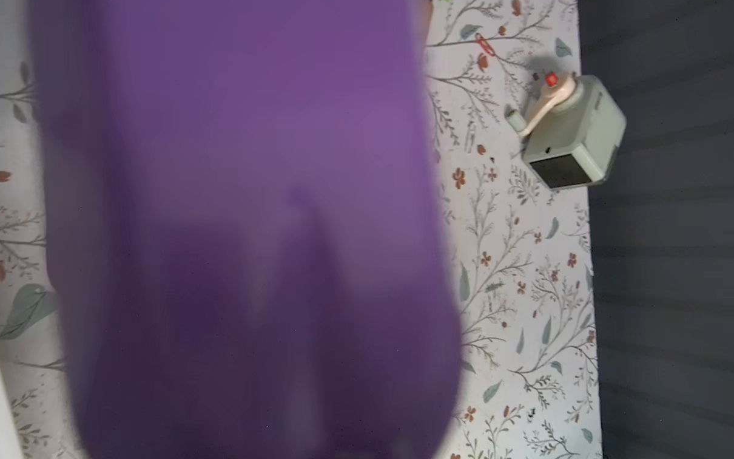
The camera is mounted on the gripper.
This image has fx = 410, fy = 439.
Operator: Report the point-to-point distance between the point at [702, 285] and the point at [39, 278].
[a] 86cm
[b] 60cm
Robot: [b]
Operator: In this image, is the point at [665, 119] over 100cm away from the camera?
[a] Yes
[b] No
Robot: [b]
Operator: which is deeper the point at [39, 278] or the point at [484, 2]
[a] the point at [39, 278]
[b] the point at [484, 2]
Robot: [b]
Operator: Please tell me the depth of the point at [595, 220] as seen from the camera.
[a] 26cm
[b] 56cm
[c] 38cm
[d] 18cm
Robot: [b]
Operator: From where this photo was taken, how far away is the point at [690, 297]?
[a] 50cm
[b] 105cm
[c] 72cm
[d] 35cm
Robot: [a]
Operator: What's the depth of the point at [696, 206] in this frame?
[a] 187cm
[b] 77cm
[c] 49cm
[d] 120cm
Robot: [c]
